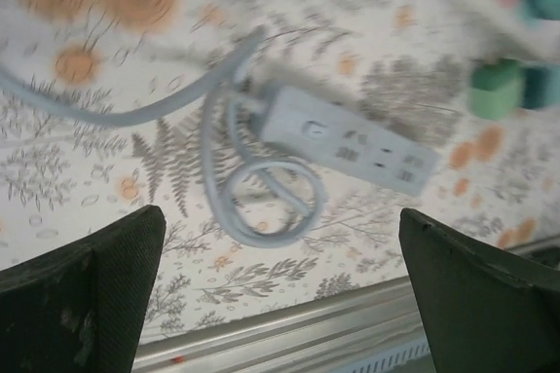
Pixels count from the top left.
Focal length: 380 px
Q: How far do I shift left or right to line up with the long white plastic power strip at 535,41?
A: 22.7 cm right
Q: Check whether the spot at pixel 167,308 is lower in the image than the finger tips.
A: yes
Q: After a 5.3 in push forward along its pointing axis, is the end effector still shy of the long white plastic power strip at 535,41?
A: yes
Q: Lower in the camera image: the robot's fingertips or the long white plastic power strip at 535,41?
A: the robot's fingertips
